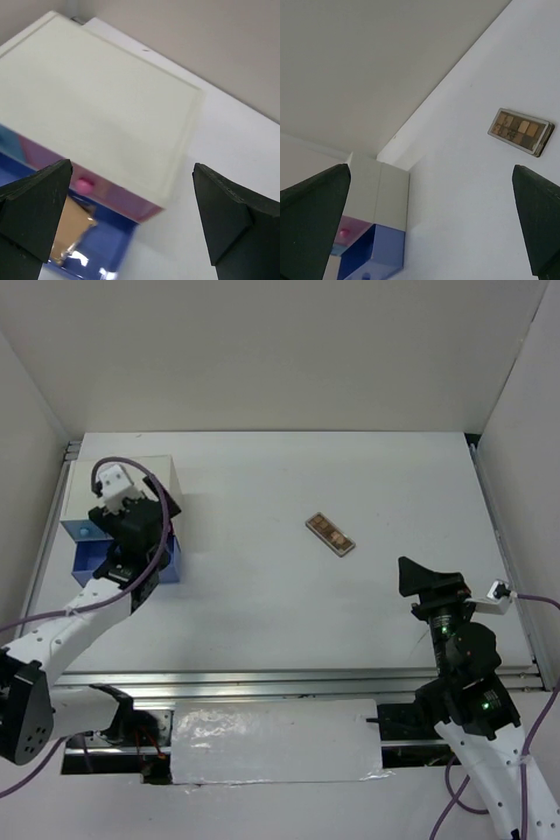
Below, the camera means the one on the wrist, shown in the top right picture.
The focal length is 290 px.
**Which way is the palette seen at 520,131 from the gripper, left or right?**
right

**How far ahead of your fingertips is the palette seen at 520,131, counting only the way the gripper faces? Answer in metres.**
~0.209 m

